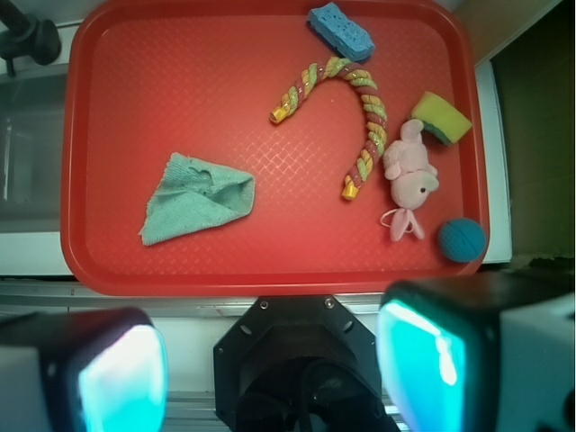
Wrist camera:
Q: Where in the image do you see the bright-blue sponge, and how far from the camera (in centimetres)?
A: x=339, y=31, 29.5 centimeters
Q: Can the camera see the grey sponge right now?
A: no
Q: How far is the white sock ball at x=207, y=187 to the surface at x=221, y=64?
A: I can't spot any white sock ball.
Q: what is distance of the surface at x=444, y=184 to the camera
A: ~30.0 centimeters
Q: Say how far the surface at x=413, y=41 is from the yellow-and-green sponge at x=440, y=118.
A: ~10.8 centimeters
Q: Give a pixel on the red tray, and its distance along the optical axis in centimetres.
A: x=271, y=271, 29.1 centimeters
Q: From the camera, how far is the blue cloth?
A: ~28.1 centimeters
